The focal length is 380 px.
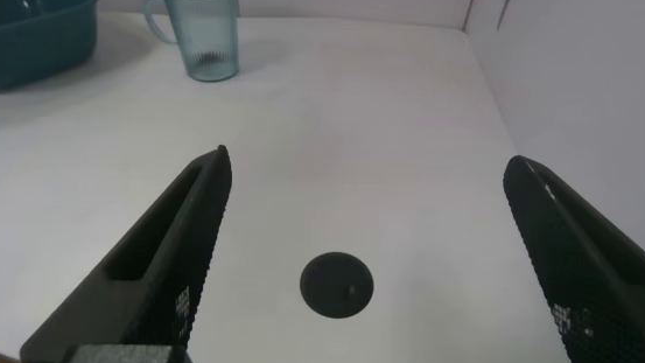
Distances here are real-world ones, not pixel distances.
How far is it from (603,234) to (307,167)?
324 mm

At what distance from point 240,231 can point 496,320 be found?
0.22m

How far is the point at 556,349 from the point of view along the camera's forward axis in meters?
0.27

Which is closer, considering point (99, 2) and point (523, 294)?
point (523, 294)

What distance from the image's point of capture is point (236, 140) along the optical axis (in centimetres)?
42.5

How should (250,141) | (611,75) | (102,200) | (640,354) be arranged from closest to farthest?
(640,354), (611,75), (102,200), (250,141)

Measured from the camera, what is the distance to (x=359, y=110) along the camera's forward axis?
473 millimetres

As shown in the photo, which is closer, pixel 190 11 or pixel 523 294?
pixel 523 294

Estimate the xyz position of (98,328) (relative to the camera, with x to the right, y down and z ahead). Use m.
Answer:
(-0.040, 0.026, 0.069)

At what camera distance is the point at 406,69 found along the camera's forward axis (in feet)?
1.80

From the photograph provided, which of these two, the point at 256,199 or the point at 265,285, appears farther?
the point at 256,199

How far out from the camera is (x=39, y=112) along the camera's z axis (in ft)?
1.47

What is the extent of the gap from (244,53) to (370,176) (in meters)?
0.30

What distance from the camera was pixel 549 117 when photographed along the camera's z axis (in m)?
0.37

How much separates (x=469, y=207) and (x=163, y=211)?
329 millimetres

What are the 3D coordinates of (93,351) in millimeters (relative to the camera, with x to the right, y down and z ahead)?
(-38, 28, 63)

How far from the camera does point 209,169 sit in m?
0.11

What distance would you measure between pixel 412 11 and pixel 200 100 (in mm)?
402

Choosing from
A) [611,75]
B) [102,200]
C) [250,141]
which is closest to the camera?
[611,75]

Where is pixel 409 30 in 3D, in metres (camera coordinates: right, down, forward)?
(0.151, -0.259, 0.644)

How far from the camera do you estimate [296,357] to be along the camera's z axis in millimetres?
263

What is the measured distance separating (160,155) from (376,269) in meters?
0.25

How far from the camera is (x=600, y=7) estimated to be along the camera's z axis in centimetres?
30.9
